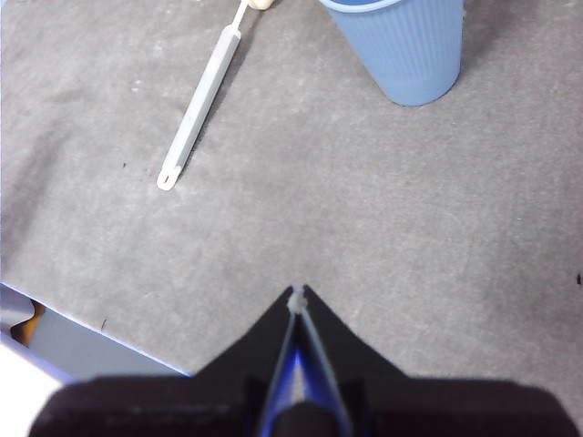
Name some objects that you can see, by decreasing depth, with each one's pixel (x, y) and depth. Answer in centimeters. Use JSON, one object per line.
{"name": "white brush", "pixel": [188, 132], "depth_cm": 37.0}
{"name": "blue plastic cup", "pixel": [411, 48], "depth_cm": 22.4}

